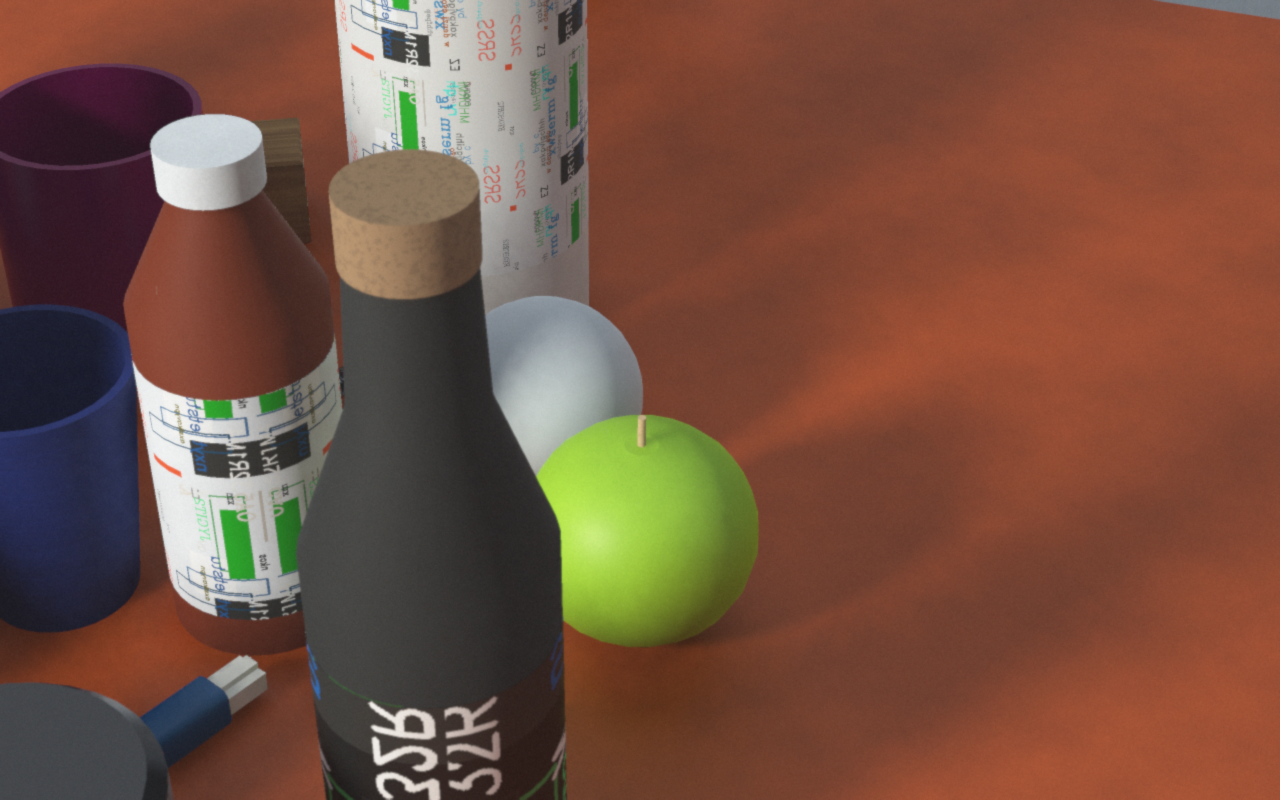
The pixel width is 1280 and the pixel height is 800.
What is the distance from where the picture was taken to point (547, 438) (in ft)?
2.13

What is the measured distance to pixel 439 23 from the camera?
666 millimetres

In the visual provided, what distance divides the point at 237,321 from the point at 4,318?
4.34 inches

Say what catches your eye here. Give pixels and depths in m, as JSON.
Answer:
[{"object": "bottle", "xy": [231, 385], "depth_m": 0.564}]

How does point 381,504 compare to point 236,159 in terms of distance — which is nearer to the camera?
point 381,504

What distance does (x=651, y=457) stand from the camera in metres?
0.60

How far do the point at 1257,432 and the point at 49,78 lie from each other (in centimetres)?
46.3

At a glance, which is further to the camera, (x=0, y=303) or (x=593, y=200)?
(x=593, y=200)

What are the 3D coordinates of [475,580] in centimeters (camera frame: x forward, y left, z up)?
(43.4, 3.5, -3.9)

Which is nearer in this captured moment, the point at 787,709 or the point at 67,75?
the point at 787,709

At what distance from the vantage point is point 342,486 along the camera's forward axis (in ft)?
1.42

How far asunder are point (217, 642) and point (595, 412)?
0.14m

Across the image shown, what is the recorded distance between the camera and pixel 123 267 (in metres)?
0.73

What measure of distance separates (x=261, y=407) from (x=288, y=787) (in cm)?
11.0

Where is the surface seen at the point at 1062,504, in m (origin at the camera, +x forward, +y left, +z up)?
(0.688, -0.144, -0.036)

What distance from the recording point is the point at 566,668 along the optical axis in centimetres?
62.2

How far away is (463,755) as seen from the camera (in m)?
0.46

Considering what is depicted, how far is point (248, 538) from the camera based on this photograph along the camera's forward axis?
23.52 inches
